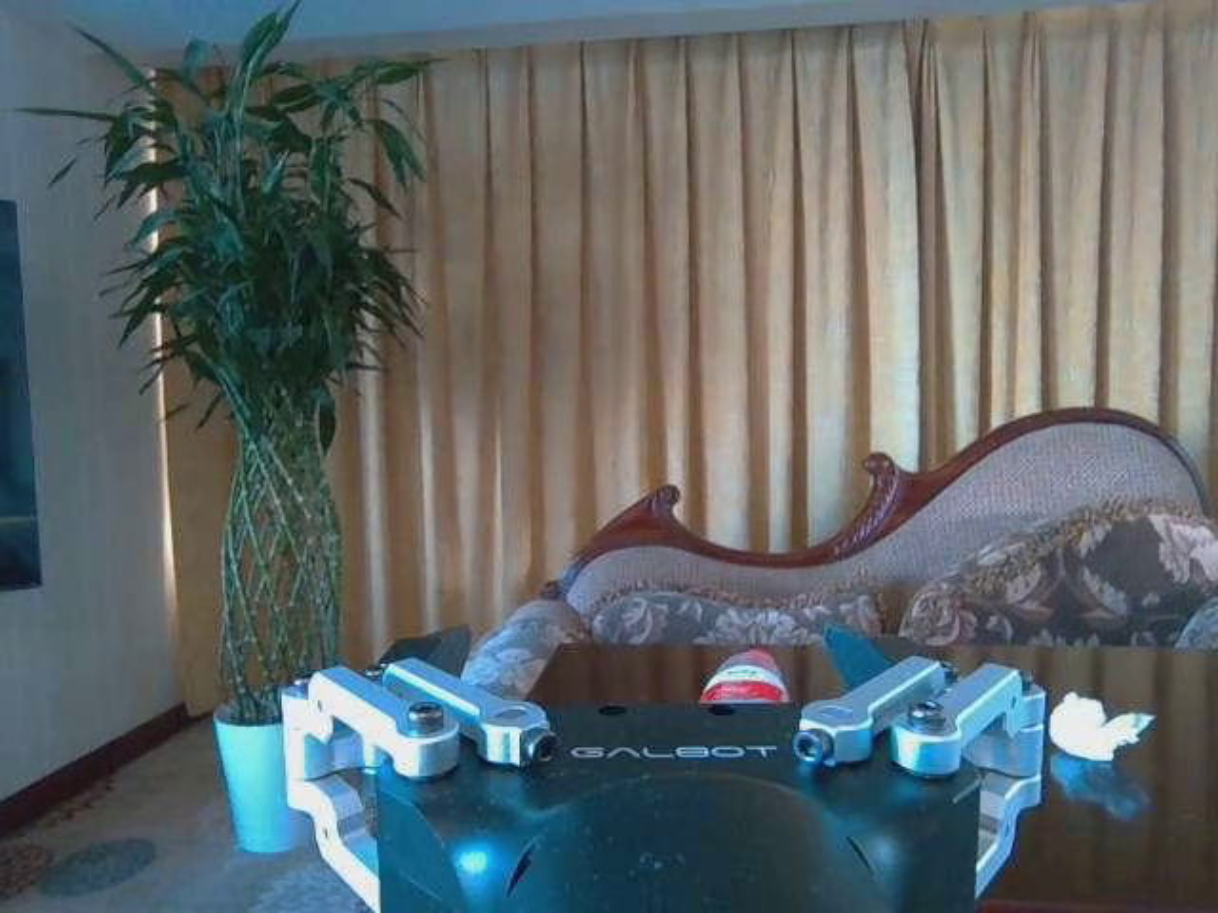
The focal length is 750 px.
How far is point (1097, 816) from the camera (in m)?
0.472
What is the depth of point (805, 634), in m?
1.725
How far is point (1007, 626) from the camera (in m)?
1.650
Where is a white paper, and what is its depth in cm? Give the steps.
Position in the image: (1100, 725)
Edges: (1090, 759), (1104, 710)
Apparent span = sqrt((1104 - 1090)^2 + (759 - 710)^2) = 51 px
Physical span ≈ 3.8 cm
Distance = focal length * physical span / apparent span = 750 * 3.8 / 51 = 55.9 cm
